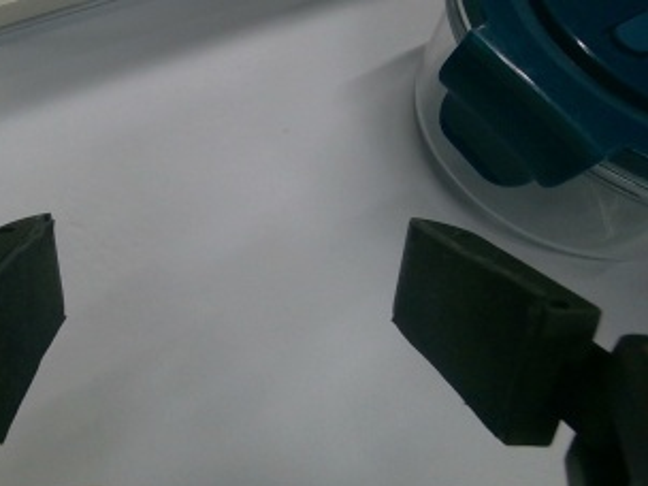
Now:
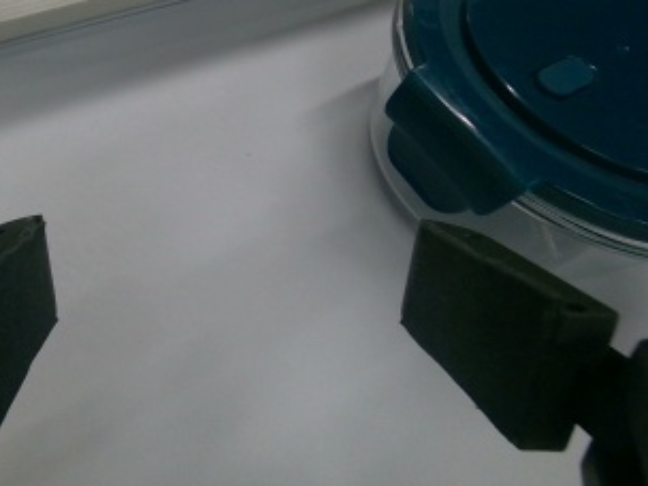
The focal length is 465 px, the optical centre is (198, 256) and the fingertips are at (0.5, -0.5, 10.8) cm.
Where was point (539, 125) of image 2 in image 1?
[617, 86]
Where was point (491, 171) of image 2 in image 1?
[563, 139]
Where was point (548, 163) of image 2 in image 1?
[629, 127]
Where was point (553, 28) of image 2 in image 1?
out of view
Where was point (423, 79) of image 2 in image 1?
[484, 41]
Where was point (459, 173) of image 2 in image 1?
[524, 142]
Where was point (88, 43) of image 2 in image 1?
[116, 19]
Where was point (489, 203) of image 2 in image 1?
[558, 174]
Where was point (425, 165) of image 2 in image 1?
[484, 134]
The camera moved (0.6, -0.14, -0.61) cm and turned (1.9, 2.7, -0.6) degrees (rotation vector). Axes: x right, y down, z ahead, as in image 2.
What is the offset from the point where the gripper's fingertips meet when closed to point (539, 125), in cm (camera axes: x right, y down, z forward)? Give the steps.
Same point in image 1: (617, 86)
Lens distortion: small
Without the rotation = (617, 86) rotated by (-1.9, -2.7, 0.6) degrees = (576, 114)
Shift in x = 576 - 539 = 37 px
Pixels from centre = 576 - 198 = 378 px
Depth = (focal length * move right - pixels from centre * move ahead) / shift = (465 * 0.6 - 378 * (-0.61)) / 37 = (279 - (-230.58)) / 37 = 509.58 / 37 = 13.8 cm
Right of the camera: about 10.3 cm
Down from the camera: about -3.9 cm
From the fingertips = (right, down, depth) - fingertips = (10.3, -3.9, 13.8) - (0.5, -0.5, 10.8) = (9.8, -3.4, 3.0) cm
If I closed now, would that point be between the fingertips? no
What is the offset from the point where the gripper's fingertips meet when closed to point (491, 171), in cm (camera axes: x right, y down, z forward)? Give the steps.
Same point in image 1: (563, 139)
Lens distortion: small
Without the rotation = (563, 139) rotated by (-1.9, -2.7, 0.6) degrees = (527, 163)
Shift in x = 527 - 491 = 36 px
Pixels from centre = 527 - 198 = 329 px
Depth = (focal length * move right - pixels from centre * move ahead) / shift = (465 * 0.6 - 329 * (-0.61)) / 36 = (279 - (-200.69)) / 36 = 479.69 / 36 = 13.3 cm
Right of the camera = (x - centre x) * depth / focal length = (491 - 198) * 13.3 / 465 = 8.4 cm
Down from the camera = (y - centre y) * depth / focal length = (171 - 256) * 13.3 / 465 = -2.4 cm
From the fingertips = (right, down, depth) - fingertips = (8.4, -2.4, 13.3) - (0.5, -0.5, 10.8) = (7.9, -1.9, 2.5) cm
If I closed now, would that point be between the fingertips? no
